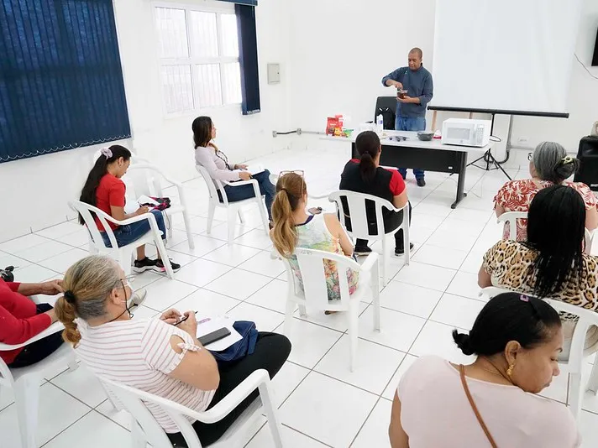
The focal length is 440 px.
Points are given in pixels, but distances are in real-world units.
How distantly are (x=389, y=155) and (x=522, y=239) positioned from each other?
251 centimetres

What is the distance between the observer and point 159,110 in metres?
5.36

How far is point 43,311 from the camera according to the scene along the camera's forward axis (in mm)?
2143

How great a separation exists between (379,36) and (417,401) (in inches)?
242

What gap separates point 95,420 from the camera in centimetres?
207

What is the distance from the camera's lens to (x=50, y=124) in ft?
14.0

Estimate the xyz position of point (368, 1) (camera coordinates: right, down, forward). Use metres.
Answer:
(0.99, -3.17, 6.27)

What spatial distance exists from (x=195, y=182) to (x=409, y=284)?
3.60 metres

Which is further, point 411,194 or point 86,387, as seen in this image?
point 411,194

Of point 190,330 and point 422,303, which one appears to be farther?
point 422,303

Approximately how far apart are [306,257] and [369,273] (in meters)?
0.36

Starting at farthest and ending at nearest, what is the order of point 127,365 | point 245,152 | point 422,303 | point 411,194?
point 245,152 > point 411,194 > point 422,303 > point 127,365

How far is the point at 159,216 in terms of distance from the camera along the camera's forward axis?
3.34 metres

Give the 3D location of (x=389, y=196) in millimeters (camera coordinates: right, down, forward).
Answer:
(611, -185, 2987)

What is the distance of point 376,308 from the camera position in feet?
8.51

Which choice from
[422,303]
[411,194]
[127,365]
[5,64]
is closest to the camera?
[127,365]

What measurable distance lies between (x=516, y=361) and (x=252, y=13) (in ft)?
20.6

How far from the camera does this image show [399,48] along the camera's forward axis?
20.5 ft

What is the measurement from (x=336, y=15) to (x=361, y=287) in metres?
5.46

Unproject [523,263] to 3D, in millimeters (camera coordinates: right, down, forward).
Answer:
(888, 154, 1749)

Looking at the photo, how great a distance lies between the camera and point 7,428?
2.04 m

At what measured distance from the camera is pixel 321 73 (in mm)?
7023

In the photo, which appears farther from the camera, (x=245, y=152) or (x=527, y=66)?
(x=245, y=152)
